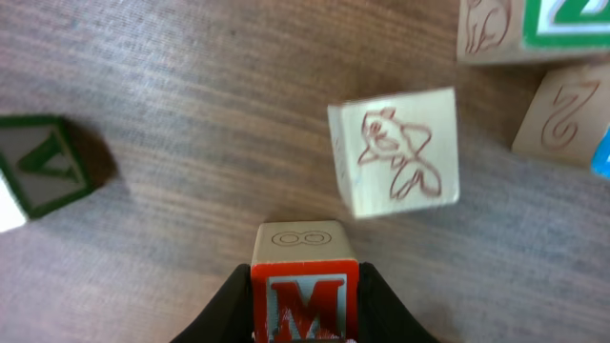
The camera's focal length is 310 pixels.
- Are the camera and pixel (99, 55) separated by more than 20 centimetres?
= No
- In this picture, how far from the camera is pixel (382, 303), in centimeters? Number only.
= 6.9
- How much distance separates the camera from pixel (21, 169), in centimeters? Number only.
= 8.4
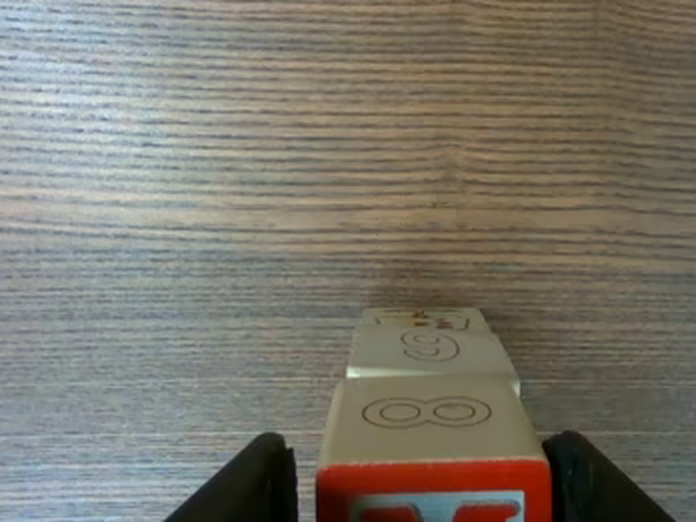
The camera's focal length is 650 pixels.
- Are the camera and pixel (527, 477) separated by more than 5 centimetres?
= Yes
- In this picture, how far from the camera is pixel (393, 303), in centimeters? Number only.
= 17.0
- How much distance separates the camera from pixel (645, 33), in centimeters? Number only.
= 15.4
